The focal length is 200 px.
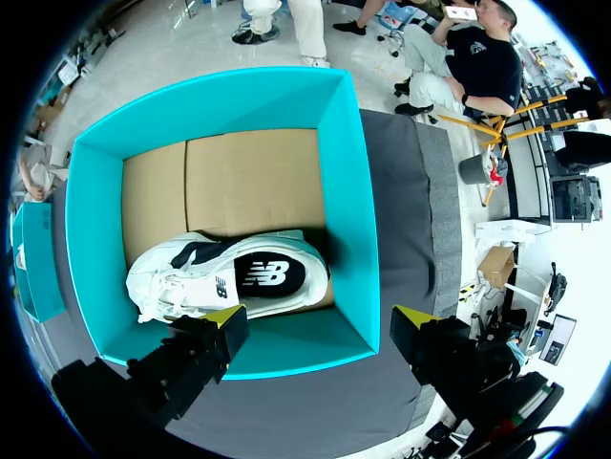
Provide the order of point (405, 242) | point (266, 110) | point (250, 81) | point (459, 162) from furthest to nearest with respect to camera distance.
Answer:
point (459, 162)
point (405, 242)
point (266, 110)
point (250, 81)

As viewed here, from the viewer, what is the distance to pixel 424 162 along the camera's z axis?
0.344 metres

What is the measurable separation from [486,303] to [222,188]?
2488 mm

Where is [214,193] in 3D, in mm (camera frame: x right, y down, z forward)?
(-153, -60, 256)

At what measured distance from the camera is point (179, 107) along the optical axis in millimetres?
151

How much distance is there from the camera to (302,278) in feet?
0.789

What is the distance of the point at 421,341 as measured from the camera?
0.068 m

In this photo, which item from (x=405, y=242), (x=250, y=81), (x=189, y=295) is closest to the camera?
(x=250, y=81)

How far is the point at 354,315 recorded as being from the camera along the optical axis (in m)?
0.224

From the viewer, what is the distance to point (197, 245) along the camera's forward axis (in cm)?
20.9

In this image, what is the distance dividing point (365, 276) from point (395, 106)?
1475 millimetres

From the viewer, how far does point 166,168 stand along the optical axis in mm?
231

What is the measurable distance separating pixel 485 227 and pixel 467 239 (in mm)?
215

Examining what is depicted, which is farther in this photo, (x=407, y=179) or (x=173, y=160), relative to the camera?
(x=407, y=179)

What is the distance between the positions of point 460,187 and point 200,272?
1767mm

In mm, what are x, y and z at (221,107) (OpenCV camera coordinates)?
(-118, -152, 183)

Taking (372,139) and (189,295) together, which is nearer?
(189,295)

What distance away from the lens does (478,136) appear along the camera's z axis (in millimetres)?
1386

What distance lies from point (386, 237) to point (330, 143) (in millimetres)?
179

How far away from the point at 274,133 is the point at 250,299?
236mm

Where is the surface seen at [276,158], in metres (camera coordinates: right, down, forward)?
(-0.065, -0.113, 0.273)

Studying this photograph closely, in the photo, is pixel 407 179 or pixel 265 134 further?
pixel 407 179

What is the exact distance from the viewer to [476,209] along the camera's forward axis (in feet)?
4.552
